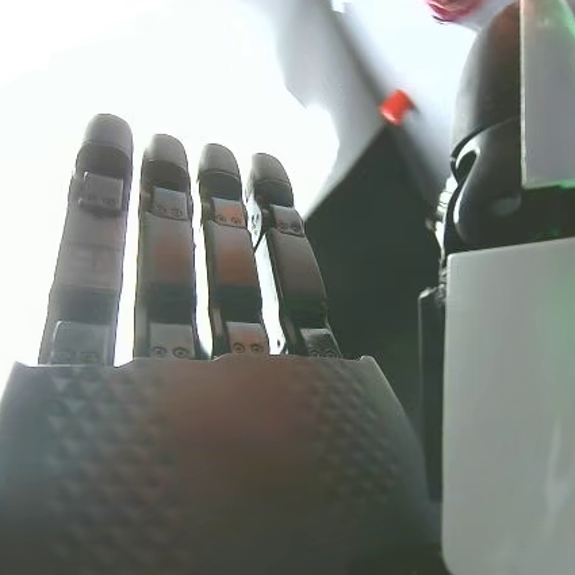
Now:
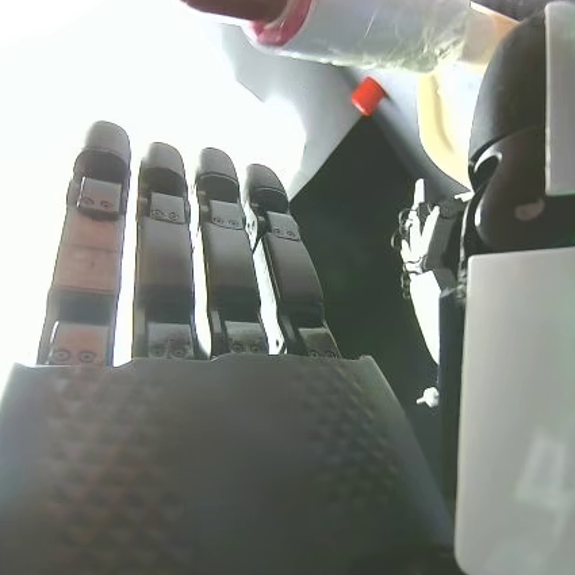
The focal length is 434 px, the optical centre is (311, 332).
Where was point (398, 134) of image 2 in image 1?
[418, 143]
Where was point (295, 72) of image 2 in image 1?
[335, 81]
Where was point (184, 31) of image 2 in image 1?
[244, 37]
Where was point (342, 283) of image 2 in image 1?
[358, 282]
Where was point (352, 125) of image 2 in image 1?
[379, 131]
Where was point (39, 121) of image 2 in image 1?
[106, 108]
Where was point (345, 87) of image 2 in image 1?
[374, 98]
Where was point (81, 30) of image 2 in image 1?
[155, 28]
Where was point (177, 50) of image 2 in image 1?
[236, 54]
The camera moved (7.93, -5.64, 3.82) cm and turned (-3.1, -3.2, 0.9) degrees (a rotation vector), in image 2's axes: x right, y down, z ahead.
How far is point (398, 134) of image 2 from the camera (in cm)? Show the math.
Same point in image 1: (418, 143)
Lens distortion: small
Corrected for the turn = (418, 143) rotated by (3.1, 3.2, -0.9) degrees = (444, 109)
Parallax in x = 444 - 398 = 46 px
Pixels from centre = 444 - 311 = 133 px
Depth = (focal length * move right - pixels from centre * move ahead) / parallax = (434 * 7.93 - 133 * 3.82) / 46 = (3441.62 - 508.06) / 46 = 2933.56 / 46 = 63.8 cm
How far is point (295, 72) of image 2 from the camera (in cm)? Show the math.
Same point in image 1: (335, 81)
Lens distortion: too large to triangulate
Depth by eye ≈ 52.9 cm
